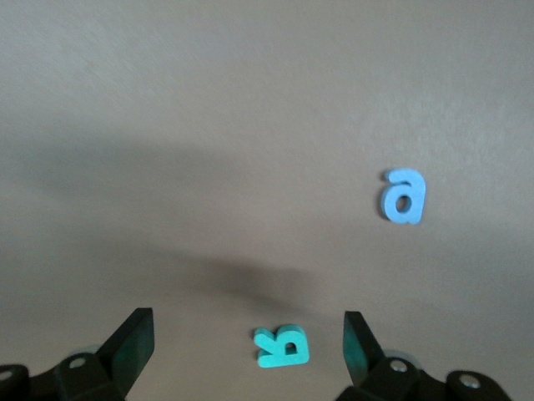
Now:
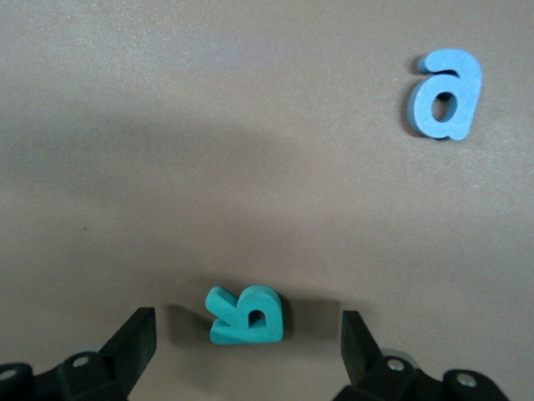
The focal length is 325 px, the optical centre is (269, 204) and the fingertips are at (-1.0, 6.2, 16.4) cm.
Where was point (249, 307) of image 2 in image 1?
[284, 340]
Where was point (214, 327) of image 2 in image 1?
[261, 356]
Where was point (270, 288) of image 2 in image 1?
[298, 326]
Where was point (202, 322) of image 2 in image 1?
[251, 353]
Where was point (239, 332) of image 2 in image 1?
[279, 358]
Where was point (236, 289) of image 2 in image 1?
[274, 328]
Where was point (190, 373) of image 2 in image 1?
[244, 390]
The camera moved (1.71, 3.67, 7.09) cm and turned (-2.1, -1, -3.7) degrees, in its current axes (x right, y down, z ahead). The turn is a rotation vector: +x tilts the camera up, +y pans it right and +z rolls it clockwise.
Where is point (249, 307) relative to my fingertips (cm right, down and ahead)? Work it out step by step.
In image 1: (284, 340)
Lens distortion: small
With the camera's turn undone = (284, 340) rotated by (2.1, 1, 3.7) degrees = (281, 327)
Shift in x = 281 − 249 = 32 px
Pixels from centre = 281 − 269 = 12 px
Depth = (focal length × move right − pixels from centre × move ahead) / shift = (325 × 1.71 − 12 × 7.09) / 32 = (555.75 − 85.08) / 32 = 470.67 / 32 = 14.7 cm
Right of the camera = (x − centre x) × depth / focal length = (249 − 269) × 14.7 / 325 = -0.9 cm
Down from the camera = (y − centre y) × depth / focal length = (307 − 204) × 14.7 / 325 = 4.7 cm
Offset = (right, down, depth) − fingertips = (-0.9, 4.7, 14.7) − (-1.0, 6.2, 16.4) = (0.1, -1.5, -1.7) cm
If I closed now, would that point be between the fingertips? maybe
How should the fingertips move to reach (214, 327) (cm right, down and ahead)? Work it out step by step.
In image 1: (261, 356)
Lens distortion: small
With the camera's turn undone = (261, 356) rotated by (2.1, 1, 3.7) degrees = (258, 341)
Shift in x = 258 − 214 = 44 px
Pixels from centre = 258 − 269 = -11 px
Depth = (focal length × move right − pixels from centre × move ahead) / shift = (325 × 1.71 − (-11) × 7.09) / 44 = (555.75 − (-77.99)) / 44 = 633.74 / 44 = 14.4 cm
Right of the camera = (x − centre x) × depth / focal length = (214 − 269) × 14.4 / 325 = -2.4 cm
Down from the camera = (y − centre y) × depth / focal length = (327 − 204) × 14.4 / 325 = 5.4 cm
Offset = (right, down, depth) − fingertips = (-2.4, 5.4, 14.4) − (-1.0, 6.2, 16.4) = (-1.4, -0.8, -2.0) cm
If I closed now, would that point be between the fingertips? yes
